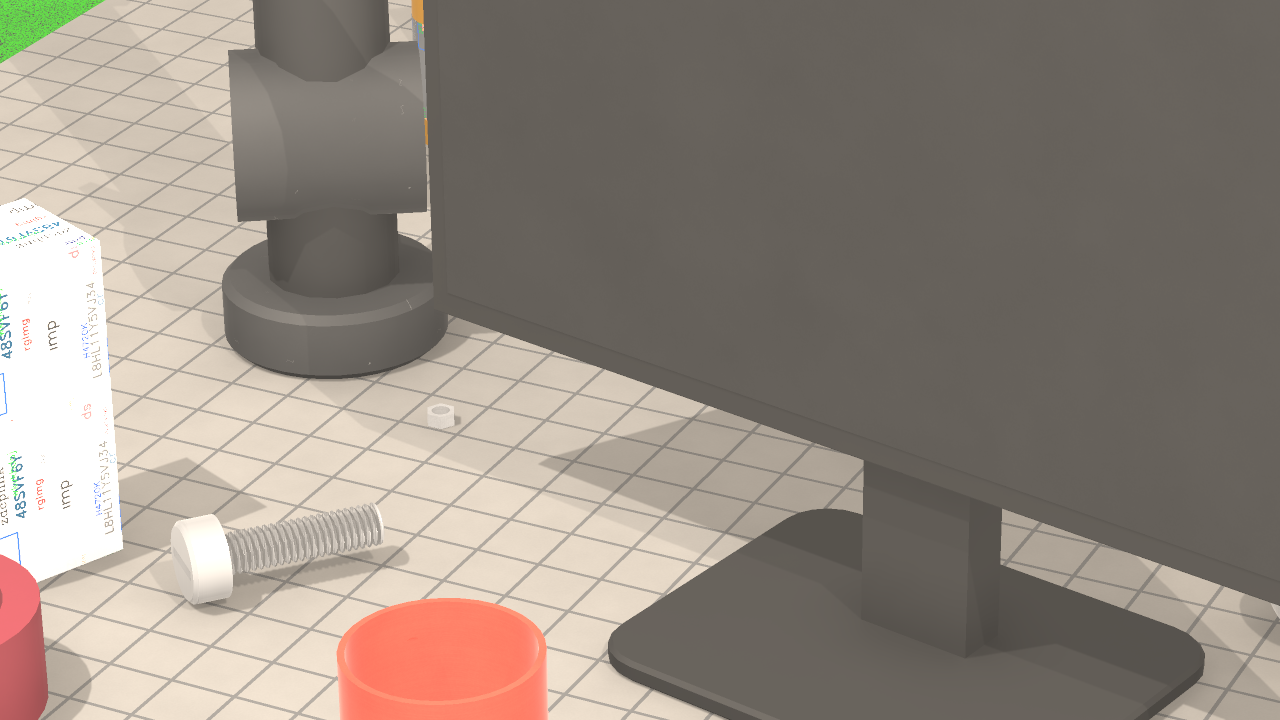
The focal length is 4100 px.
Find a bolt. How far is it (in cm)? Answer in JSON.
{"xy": [263, 546], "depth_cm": 182.8}
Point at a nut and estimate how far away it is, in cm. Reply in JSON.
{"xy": [440, 416], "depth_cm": 197.4}
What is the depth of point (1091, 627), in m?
1.782
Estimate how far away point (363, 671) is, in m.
1.623
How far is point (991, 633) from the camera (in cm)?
177.2
